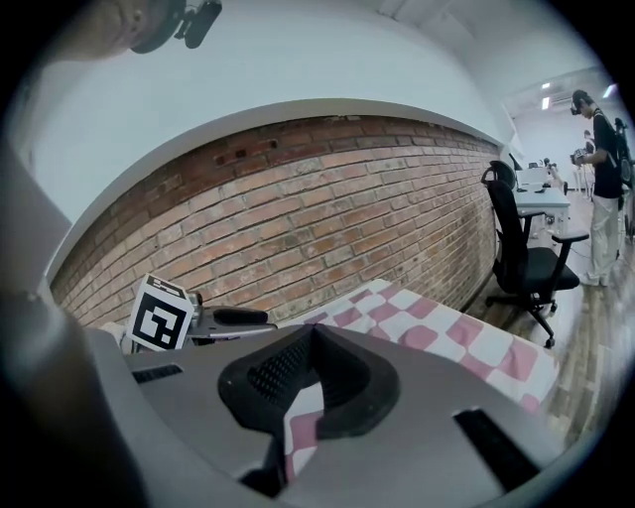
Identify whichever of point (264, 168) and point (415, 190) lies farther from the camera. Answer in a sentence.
As for point (264, 168) and point (415, 190), the farther away is point (415, 190).
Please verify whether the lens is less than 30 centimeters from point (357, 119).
No
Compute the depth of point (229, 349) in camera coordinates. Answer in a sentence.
Along the camera's viewing axis, point (229, 349) is 6.5 centimeters out.
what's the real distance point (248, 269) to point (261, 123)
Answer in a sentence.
Point (248, 269) and point (261, 123) sit about 48.7 centimeters from each other.
